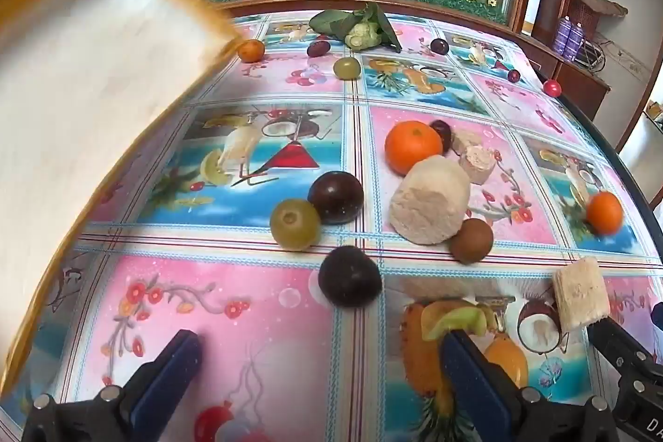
Suppose a caption reads 'the green fruit at [294, 219] appears on the right side of the orange at [411, 141]'. Is the caption in error?
yes
Which direction, left or right as seen by the camera, moves the green fruit at [294, 219] horizontally farther from the orange at [411, 141]?
left
